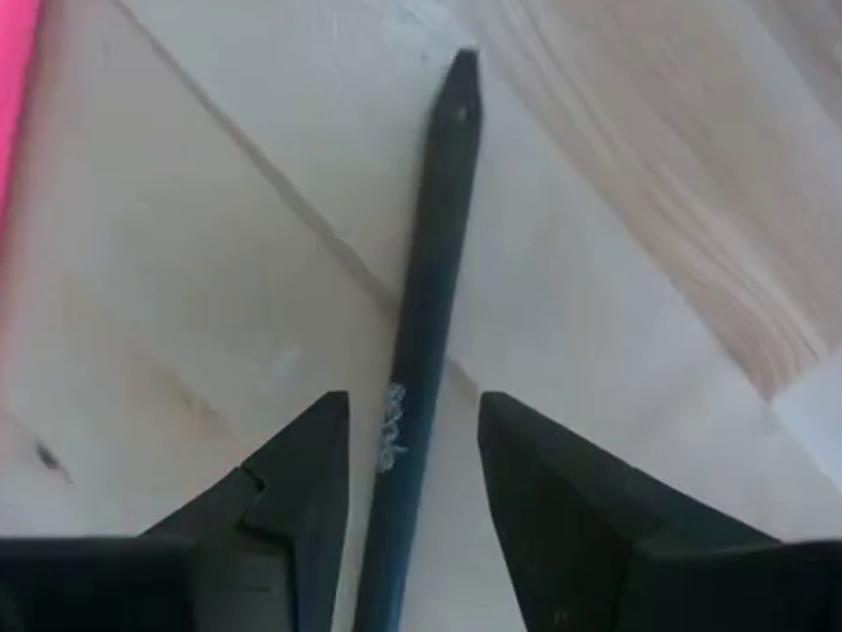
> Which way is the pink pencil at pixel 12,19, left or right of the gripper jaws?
left
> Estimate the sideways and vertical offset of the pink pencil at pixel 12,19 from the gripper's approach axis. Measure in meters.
0.073 meters to the left, 0.068 meters up
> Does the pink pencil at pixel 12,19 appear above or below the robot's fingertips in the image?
above
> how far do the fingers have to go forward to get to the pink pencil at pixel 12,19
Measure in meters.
0.023 meters
